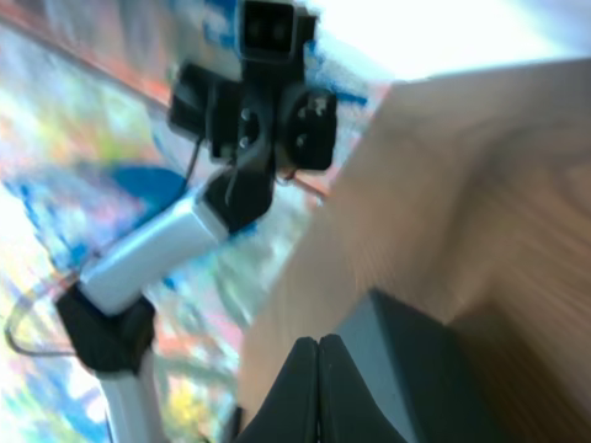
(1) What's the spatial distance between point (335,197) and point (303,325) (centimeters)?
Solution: About 36.2 cm
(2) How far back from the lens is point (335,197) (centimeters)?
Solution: About 97.9 cm
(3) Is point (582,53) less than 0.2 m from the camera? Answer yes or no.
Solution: No
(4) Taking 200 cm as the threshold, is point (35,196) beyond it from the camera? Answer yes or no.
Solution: No
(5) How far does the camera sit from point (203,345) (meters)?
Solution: About 1.544 m
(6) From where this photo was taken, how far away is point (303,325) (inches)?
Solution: About 28.8 in
